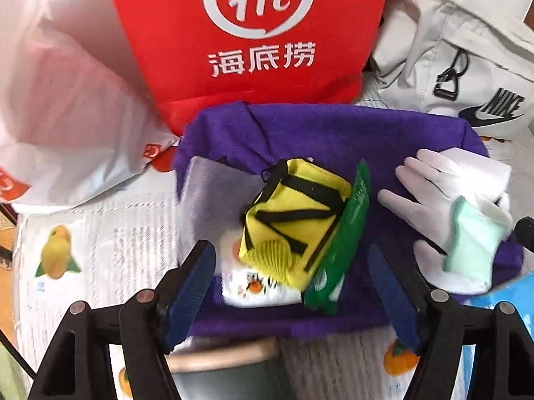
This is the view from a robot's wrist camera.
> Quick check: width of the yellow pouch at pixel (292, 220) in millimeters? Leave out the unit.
68
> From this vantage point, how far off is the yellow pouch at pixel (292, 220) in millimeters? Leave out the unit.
197
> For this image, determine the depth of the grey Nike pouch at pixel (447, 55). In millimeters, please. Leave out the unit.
217
